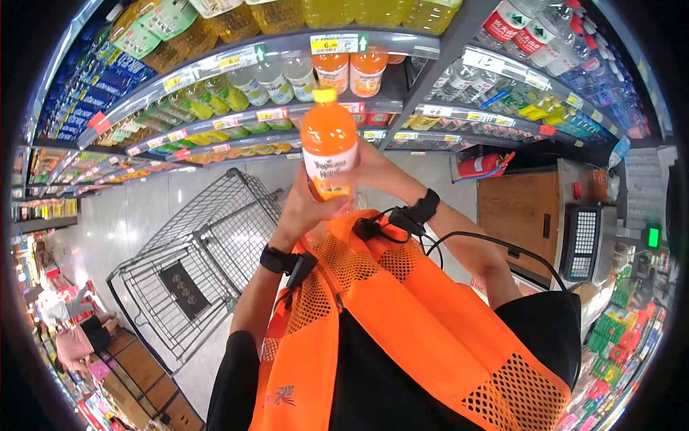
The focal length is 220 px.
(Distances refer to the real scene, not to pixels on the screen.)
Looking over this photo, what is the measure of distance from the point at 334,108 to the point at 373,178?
0.126 m

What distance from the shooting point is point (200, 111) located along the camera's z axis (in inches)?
19.37

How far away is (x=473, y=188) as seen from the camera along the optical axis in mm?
1368

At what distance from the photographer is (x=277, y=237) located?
13.50 inches

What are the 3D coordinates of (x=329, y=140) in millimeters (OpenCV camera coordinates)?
(-26, -106, 303)

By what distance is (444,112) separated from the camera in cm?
57.8

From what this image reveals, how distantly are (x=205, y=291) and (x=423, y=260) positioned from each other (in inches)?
37.42

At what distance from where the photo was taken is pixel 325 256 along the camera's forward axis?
41.8 cm

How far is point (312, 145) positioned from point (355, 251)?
0.181m

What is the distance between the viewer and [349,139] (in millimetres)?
310

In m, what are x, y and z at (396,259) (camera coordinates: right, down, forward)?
(0.080, 0.074, 0.352)

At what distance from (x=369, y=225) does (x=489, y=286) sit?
0.246 metres

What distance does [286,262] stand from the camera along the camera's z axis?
34.4 cm

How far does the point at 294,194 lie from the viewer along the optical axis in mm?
353

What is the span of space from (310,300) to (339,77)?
48.4 cm

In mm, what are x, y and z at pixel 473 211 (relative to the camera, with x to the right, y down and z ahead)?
(938, -28, 1457)

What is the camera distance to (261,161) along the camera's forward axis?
50.48 inches
